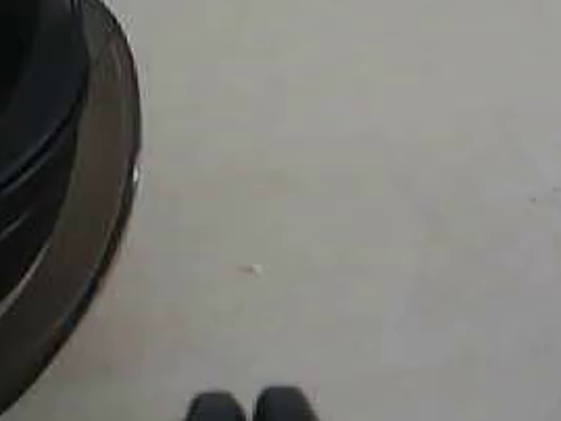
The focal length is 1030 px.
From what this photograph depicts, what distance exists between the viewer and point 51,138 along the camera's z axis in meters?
0.264

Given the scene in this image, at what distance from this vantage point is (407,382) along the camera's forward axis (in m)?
0.360

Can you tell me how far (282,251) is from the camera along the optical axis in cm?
42.5

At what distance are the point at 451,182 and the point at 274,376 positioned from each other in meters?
0.143

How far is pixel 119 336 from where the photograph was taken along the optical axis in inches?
15.23

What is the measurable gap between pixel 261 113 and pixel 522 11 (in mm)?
187

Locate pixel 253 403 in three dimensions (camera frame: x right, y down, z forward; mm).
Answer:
(-9, 62, 330)

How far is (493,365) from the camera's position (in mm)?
367

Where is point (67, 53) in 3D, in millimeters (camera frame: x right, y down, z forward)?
(-61, -45, 292)

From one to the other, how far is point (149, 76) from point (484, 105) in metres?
0.180

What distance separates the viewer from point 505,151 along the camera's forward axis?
0.480 m

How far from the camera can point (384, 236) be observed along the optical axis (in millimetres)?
430

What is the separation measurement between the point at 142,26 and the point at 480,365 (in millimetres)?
334

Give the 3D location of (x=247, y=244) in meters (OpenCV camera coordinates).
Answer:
(-0.014, 0.014, 0.430)

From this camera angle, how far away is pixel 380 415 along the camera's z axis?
1.142 feet

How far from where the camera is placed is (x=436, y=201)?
0.449m

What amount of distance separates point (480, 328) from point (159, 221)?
0.147 m

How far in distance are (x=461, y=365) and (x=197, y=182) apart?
0.160 m
